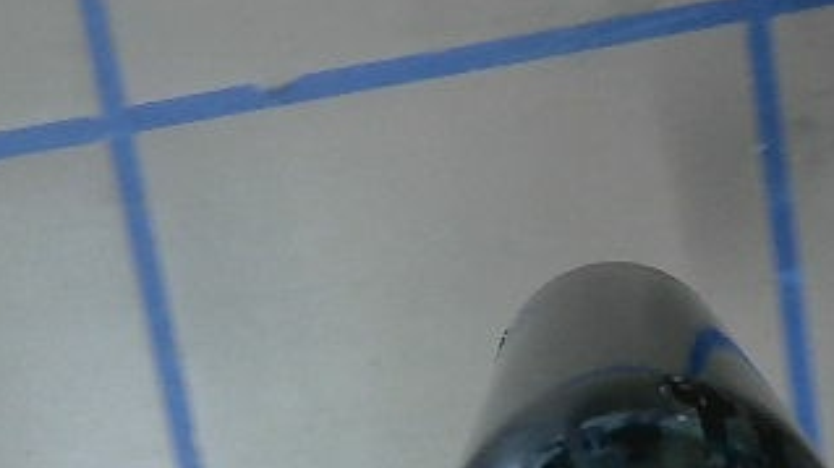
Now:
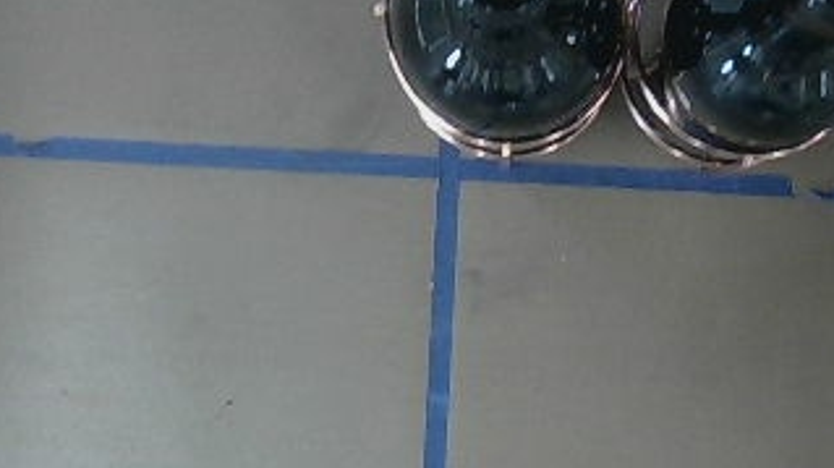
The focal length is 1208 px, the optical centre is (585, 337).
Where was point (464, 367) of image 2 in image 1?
[812, 235]
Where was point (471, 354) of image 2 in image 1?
[818, 218]
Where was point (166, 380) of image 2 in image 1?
[484, 323]
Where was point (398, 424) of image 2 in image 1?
[751, 316]
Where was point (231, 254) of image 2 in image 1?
[527, 166]
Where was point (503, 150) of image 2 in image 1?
out of view
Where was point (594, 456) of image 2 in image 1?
out of view
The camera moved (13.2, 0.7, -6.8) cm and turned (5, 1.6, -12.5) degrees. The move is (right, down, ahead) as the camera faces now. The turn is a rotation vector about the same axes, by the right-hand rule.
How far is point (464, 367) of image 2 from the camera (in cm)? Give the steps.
In image 1: (812, 235)
Lens distortion: small
Corrected for the turn = (812, 235) rotated by (-5, -1.6, 12.5) degrees = (782, 388)
Shift in x = 782 - 464 = 318 px
Pixels from centre = 782 - 585 = 197 px
Depth = (focal length * move right - pixels from centre * move ahead) / shift = (1208 * 13.2 - 197 * (-6.8)) / 318 = (15945.6 - (-1339.6)) / 318 = 17285.2 / 318 = 54.4 cm
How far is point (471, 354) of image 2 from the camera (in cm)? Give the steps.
In image 1: (818, 218)
Lens distortion: small
Corrected for the turn = (818, 218) rotated by (-5, -1.6, 12.5) degrees = (791, 372)
Shift in x = 791 - 471 = 320 px
Pixels from centre = 791 - 585 = 206 px
Depth = (focal length * move right - pixels from centre * move ahead) / shift = (1208 * 13.2 - 206 * (-6.8)) / 320 = (15945.6 - (-1400.8)) / 320 = 17346.4 / 320 = 54.2 cm
